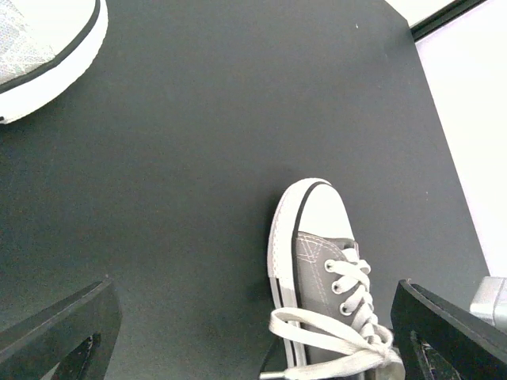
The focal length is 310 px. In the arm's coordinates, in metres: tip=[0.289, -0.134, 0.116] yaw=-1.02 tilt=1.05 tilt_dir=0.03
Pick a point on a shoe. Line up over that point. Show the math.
Shoe: at (51, 39)
Going straight down, the gripper lands at: (127, 308)
Gap right in the image ≈ -0.072 m
Gap up in the image ≈ 0.114 m
Image right, in the arm's axes = (cos(yaw), sin(yaw)) = (cos(-1.02), sin(-1.02)) = (0.523, -0.852)
Image up, in the arm's axes = (-sin(yaw), cos(yaw)) = (0.852, 0.523)
Move = gap right × image right + gap up × image up = -0.072 × (0.523, -0.852) + 0.114 × (0.852, 0.523) = (0.059, 0.121) m
New position = tip + move = (0.289, -0.134) + (0.059, 0.121) = (0.348, -0.013) m
Length of the move = √(0.059² + 0.121²) = 0.135 m
Lined up before moving (within 0.02 m)? 0.135 ≥ 0.02, so no
